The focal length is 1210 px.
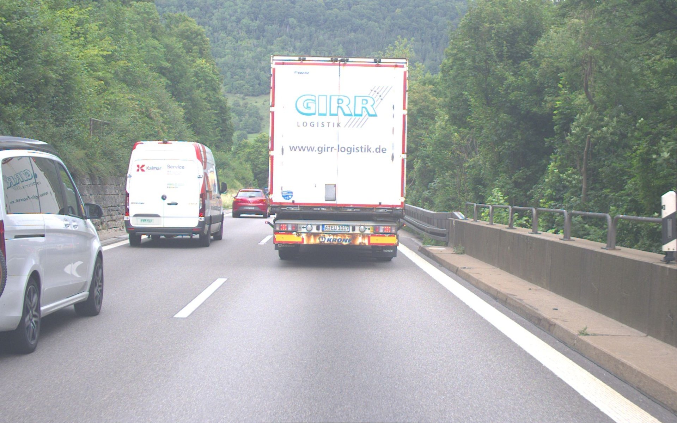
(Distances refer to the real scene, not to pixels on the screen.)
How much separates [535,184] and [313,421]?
135ft

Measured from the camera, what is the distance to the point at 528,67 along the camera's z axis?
49.1 metres

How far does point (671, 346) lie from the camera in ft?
36.0

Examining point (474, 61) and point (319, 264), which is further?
point (474, 61)

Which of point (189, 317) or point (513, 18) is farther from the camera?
point (513, 18)

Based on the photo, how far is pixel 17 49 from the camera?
26.5 metres

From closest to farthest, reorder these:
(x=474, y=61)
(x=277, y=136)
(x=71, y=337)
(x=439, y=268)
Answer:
(x=71, y=337) → (x=277, y=136) → (x=439, y=268) → (x=474, y=61)

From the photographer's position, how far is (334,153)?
2169 cm

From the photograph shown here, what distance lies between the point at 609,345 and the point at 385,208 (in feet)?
36.4

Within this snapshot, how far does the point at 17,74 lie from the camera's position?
26.4 meters

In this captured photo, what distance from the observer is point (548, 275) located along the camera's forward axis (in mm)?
17381

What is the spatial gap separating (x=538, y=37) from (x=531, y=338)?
4060cm

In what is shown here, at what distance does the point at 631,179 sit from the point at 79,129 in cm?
1676

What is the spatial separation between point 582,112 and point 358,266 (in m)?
18.4

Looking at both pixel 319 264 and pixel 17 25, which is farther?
pixel 17 25

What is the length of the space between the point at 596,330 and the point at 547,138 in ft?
118

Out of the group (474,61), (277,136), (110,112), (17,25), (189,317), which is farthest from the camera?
(474,61)

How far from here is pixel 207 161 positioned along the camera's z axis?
28.1 metres

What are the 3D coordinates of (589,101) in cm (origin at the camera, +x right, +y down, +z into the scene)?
(873, -362, 4163)

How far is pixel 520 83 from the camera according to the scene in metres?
47.3

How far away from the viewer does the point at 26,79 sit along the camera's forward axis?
2708cm

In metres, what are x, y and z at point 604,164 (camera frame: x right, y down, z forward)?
(8.43, -1.35, 37.89)

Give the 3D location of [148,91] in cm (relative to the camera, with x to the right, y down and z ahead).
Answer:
(-750, -459, 4834)
